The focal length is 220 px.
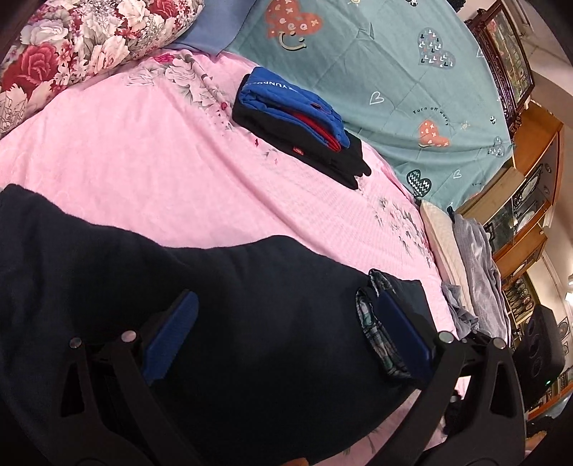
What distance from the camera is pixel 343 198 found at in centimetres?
38.3

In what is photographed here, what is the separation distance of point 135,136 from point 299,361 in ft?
0.834

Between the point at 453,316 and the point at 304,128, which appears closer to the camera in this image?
the point at 304,128

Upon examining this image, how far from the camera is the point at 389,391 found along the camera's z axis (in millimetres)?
149

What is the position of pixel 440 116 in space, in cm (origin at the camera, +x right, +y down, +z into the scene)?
(53.7, -38.7, 55.2)

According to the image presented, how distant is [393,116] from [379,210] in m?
0.347

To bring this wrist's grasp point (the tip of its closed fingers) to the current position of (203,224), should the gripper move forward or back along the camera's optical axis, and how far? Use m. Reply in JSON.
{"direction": "forward", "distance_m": 0.045}

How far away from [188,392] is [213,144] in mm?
247

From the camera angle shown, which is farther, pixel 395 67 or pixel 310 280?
pixel 395 67

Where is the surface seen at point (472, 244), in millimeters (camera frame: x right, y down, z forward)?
(675, 61, 582)

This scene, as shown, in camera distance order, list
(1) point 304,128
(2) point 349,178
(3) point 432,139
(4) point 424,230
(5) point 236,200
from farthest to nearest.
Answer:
(4) point 424,230 > (3) point 432,139 > (2) point 349,178 > (1) point 304,128 > (5) point 236,200

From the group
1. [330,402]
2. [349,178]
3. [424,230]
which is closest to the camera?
[330,402]

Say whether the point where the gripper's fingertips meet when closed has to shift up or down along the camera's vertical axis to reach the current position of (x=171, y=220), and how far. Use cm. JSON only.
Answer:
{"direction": "up", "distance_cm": 4.1}

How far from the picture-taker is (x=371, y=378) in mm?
151

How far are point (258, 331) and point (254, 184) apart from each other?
165mm

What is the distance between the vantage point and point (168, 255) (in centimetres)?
11.9

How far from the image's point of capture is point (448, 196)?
0.825 m

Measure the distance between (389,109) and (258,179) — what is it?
0.554 metres

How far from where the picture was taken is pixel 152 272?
105 mm

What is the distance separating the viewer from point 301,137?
349 mm

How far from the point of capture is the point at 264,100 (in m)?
0.317

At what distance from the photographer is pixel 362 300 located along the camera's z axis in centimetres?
20.4

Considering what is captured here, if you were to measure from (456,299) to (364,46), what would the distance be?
2.593 ft

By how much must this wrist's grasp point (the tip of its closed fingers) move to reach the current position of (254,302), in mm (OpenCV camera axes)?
(-21, 15, 8)

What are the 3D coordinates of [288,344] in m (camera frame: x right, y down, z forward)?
(0.002, 0.079, 0.134)

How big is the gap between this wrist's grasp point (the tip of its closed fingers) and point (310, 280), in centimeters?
5.0

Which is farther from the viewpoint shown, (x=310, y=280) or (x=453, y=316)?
(x=453, y=316)
